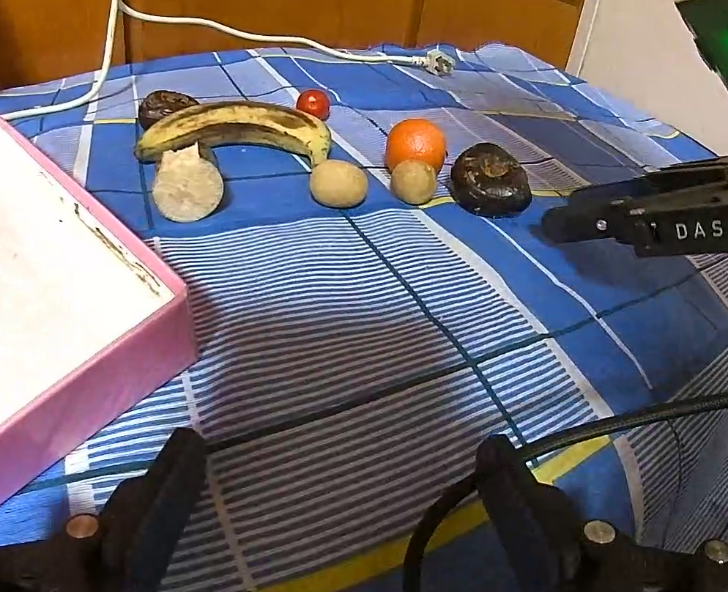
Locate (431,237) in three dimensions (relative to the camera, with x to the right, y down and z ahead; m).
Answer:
(0.034, -0.029, 0.220)

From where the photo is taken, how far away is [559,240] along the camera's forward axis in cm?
21.6

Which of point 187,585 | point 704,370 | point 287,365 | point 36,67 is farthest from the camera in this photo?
point 36,67

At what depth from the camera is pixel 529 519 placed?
7.4 cm

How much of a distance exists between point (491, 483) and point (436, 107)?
0.37 metres

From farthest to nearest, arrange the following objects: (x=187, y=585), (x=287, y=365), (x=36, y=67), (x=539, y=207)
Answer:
(x=36, y=67) > (x=539, y=207) > (x=287, y=365) > (x=187, y=585)

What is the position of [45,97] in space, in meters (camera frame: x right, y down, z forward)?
(-0.297, -0.193, 0.316)

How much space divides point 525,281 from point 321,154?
136 millimetres

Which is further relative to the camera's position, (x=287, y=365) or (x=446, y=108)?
(x=446, y=108)

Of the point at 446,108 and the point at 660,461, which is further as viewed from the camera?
the point at 446,108

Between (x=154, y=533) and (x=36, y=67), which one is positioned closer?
(x=154, y=533)

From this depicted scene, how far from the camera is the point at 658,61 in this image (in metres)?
0.59

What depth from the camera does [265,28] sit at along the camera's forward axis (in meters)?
0.48

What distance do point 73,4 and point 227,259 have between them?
441 mm

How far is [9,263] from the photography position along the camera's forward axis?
152mm

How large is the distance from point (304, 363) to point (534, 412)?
3.14 inches

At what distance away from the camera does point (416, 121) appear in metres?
0.25

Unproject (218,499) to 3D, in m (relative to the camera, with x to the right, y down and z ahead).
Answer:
(-0.037, 0.053, 0.104)

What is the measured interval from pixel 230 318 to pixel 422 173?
13.3cm

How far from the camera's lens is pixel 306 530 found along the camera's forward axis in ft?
0.34

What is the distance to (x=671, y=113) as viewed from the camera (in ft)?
1.98

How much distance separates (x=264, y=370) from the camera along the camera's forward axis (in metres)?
0.14

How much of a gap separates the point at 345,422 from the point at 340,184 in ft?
0.42
